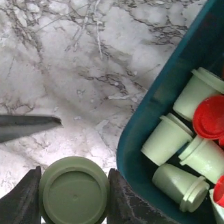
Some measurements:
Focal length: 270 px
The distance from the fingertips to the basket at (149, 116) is 117 mm.
